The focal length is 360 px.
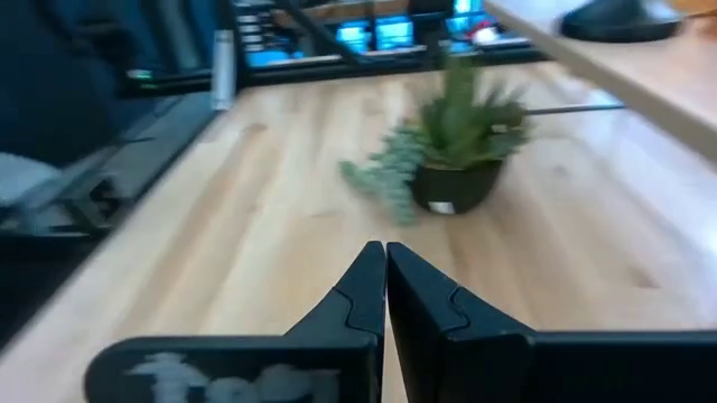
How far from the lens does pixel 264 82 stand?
70.9cm

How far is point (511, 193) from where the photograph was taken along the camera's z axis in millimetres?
344

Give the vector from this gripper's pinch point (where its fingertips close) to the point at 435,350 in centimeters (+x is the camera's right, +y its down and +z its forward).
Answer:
(0.3, 0.8, -4.4)

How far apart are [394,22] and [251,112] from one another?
12.13 inches

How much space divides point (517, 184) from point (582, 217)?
67 mm

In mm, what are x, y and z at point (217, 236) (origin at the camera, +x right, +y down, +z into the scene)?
(-129, 33, 337)

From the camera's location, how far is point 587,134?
41.9 centimetres

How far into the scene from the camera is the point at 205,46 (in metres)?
0.705

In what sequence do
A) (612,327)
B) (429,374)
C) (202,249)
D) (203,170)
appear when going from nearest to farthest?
1. (429,374)
2. (612,327)
3. (202,249)
4. (203,170)

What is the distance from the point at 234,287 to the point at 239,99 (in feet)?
1.563

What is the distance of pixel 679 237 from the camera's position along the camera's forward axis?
10.87 inches

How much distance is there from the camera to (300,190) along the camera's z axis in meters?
0.386

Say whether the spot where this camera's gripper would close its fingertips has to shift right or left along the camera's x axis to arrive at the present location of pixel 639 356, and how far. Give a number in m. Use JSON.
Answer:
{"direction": "right", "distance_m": 0.016}

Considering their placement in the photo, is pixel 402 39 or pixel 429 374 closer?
pixel 429 374

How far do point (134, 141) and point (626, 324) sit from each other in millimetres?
625

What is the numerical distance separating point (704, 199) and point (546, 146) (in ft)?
0.474

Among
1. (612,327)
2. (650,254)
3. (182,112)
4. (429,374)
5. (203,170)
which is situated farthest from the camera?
(182,112)

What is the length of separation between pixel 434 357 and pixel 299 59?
0.749 metres

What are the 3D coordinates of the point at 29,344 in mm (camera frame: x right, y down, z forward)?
(-234, 103, 256)

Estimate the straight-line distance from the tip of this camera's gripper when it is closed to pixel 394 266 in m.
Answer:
0.021

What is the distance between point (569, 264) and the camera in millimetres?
267

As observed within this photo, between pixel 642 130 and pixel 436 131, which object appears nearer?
pixel 436 131

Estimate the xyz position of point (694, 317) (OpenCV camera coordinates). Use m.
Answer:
(0.209, 0.072, 0.222)

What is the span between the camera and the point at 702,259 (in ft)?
0.847

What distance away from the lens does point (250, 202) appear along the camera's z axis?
379 millimetres

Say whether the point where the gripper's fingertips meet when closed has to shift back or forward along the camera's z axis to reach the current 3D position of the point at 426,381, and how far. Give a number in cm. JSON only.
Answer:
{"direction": "back", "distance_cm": 3.8}

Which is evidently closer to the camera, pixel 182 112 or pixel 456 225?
pixel 456 225
